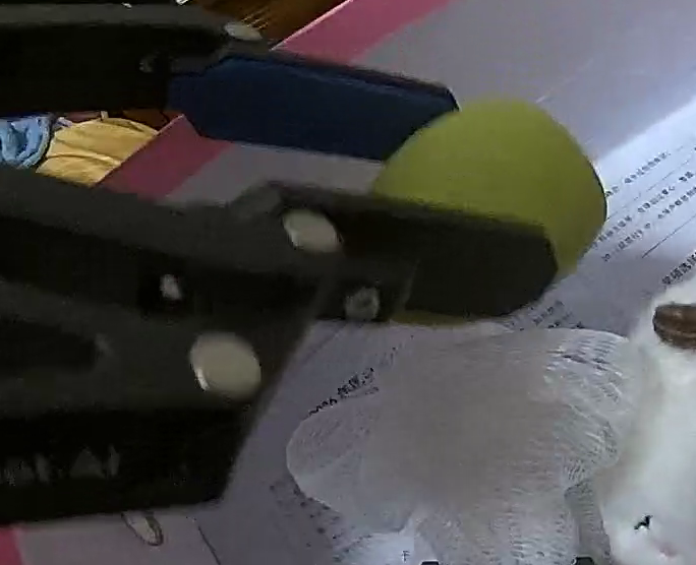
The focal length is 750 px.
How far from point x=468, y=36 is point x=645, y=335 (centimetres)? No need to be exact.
10 cm.

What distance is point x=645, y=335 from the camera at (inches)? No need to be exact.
6 in.

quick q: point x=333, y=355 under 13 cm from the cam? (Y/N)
N.

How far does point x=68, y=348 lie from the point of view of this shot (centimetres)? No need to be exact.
7 cm.

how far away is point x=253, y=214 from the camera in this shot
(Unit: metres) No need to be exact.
0.10 m.

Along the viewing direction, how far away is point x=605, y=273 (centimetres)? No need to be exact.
24 cm.

